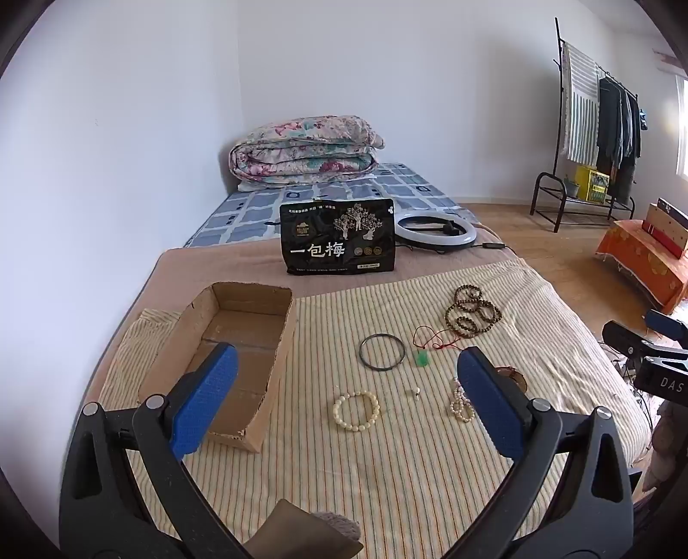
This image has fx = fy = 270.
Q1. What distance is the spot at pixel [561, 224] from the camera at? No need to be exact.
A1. 1.6 meters

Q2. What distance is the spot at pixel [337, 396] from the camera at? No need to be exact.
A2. 0.3 meters

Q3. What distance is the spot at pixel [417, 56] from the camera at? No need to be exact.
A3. 1.3 meters

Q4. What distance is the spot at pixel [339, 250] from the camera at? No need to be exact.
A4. 0.6 meters

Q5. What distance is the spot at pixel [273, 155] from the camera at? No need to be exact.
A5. 1.1 meters

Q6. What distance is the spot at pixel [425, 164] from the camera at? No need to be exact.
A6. 1.7 meters

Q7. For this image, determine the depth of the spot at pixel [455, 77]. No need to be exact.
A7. 1.4 meters

